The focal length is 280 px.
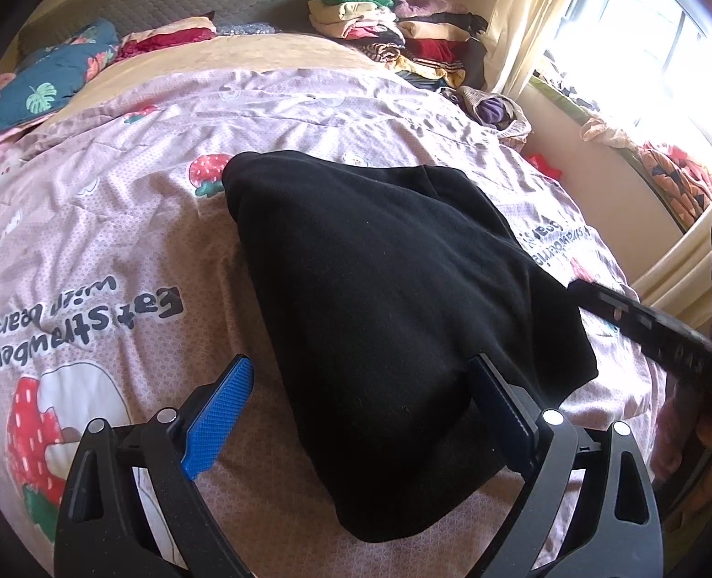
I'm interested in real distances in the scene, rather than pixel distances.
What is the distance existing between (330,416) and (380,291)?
5.6cm

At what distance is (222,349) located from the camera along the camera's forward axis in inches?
5.55

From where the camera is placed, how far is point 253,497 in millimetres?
103

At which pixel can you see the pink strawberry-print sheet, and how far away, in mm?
(130, 248), 159 mm

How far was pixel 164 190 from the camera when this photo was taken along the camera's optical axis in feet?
0.646

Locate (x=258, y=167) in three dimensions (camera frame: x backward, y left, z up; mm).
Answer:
(-161, 63, 78)

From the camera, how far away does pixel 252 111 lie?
32.0 centimetres

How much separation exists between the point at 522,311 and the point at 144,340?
0.224 m

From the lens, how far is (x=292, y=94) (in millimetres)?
381

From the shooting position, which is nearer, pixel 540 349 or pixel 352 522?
pixel 352 522

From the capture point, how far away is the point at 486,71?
1.173 metres

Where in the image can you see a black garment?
(382, 289)

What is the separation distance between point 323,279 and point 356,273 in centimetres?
1.5

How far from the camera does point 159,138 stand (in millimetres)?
244

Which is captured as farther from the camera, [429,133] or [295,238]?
[429,133]

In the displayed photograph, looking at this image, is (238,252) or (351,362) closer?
(351,362)

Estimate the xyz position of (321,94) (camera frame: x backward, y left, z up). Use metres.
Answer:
(-0.398, 0.060, 0.333)

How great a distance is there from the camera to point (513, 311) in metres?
0.142

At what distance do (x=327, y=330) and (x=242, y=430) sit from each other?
0.241ft
